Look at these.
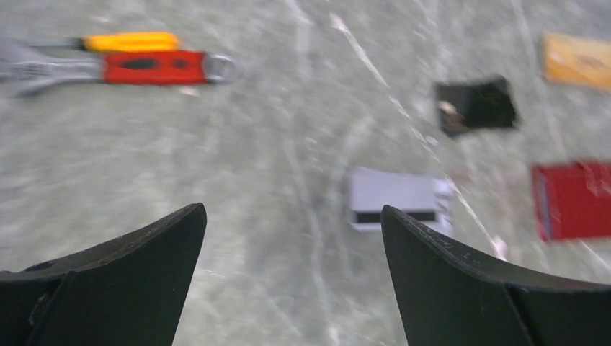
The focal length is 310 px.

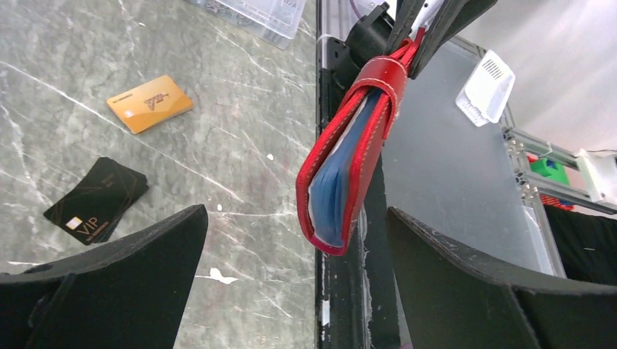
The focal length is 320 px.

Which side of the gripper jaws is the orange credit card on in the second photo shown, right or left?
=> Left
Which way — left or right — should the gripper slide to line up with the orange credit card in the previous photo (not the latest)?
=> Right
